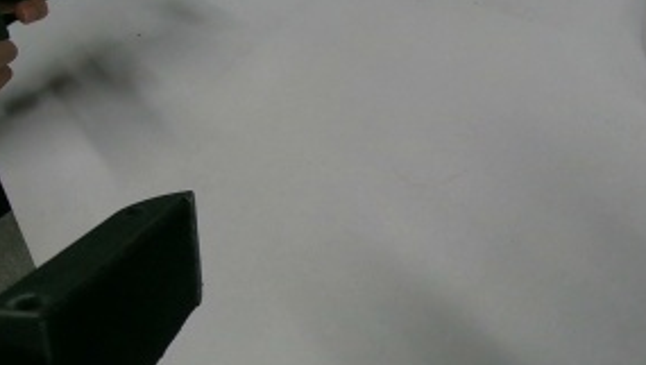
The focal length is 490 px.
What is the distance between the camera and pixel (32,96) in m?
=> 0.399 m
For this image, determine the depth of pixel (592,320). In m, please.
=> 0.145 m
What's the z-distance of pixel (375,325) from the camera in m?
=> 0.177 m
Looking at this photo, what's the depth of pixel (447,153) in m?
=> 0.206 m
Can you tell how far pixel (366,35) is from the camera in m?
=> 0.278 m
